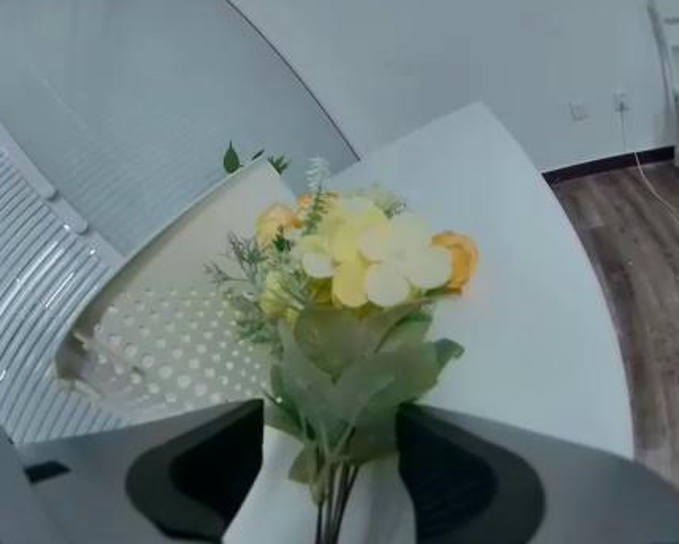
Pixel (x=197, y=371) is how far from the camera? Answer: ~135 mm
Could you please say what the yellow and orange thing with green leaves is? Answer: A bouquet of flowers
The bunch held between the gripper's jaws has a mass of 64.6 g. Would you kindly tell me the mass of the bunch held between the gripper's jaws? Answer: The bunch has a mass of 64.6 g.
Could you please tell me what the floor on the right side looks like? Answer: Brown wood-look planks
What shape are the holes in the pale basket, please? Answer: Round
